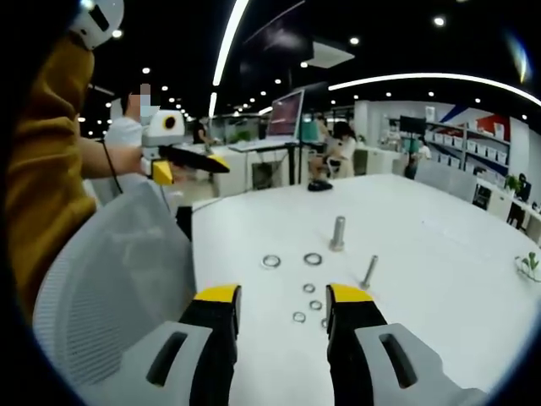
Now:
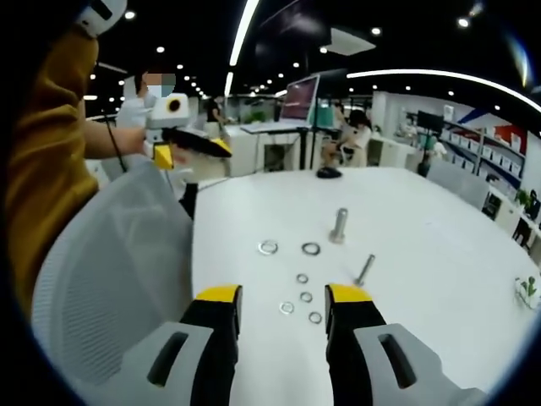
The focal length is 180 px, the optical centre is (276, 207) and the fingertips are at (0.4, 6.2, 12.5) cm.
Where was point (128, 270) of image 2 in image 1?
[132, 293]
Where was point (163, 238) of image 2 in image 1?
[163, 261]
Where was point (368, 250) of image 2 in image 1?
[371, 252]
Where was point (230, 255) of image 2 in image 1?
[233, 272]
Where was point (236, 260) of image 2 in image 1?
[239, 276]
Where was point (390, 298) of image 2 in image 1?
[395, 301]
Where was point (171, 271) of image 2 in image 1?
[172, 295]
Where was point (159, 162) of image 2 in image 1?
[158, 179]
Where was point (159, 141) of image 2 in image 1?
[156, 158]
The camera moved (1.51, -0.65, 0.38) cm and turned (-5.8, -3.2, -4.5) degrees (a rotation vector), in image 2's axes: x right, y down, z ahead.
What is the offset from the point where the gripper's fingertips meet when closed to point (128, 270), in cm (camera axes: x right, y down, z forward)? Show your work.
Same point in image 1: (132, 293)
Lens distortion: large, but it mostly cancels out here
Corrected for the turn = (132, 293) rotated by (5.8, 3.2, 4.5) degrees = (148, 259)
Shift in x = 148 − 128 = 20 px
Pixels from centre = 148 − 276 = -128 px
Depth = (focal length × move right − pixels from centre × move ahead) / shift = (180 × 1.51 − (-128) × 0.38) / 20 = (271.8 − (-48.64)) / 20 = 320.44 / 20 = 16.0 cm
Right of the camera ≈ -18.7 cm
Down from the camera ≈ 8.0 cm
From the fingertips = (right, down, depth) − fingertips = (-18.7, 8.0, 16.0) − (0.4, 6.2, 12.5) = (-19.1, 1.8, 3.5) cm
Between the fingers? no
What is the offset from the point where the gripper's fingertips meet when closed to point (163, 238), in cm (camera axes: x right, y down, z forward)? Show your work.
Same point in image 1: (163, 261)
Lens distortion: too large to triangulate
Estimated depth ≈ 26.9 cm
Right of the camera ≈ -19.8 cm
Down from the camera ≈ 5.6 cm
From the fingertips = (right, down, depth) − fingertips = (-19.8, 5.6, 26.9) − (0.4, 6.2, 12.5) = (-20.2, -0.6, 14.4) cm
Between the fingers? no
